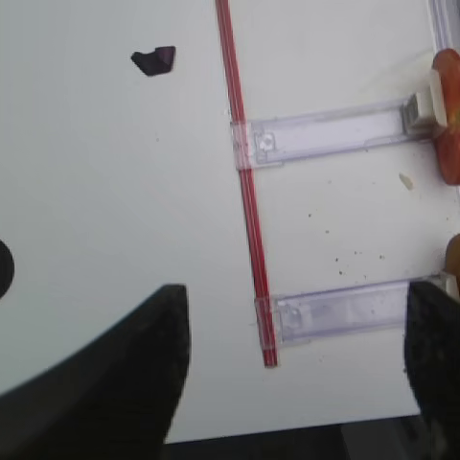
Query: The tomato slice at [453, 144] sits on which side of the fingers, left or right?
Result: right
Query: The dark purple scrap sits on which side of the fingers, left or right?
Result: left
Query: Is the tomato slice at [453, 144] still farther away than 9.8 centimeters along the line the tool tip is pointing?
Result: Yes
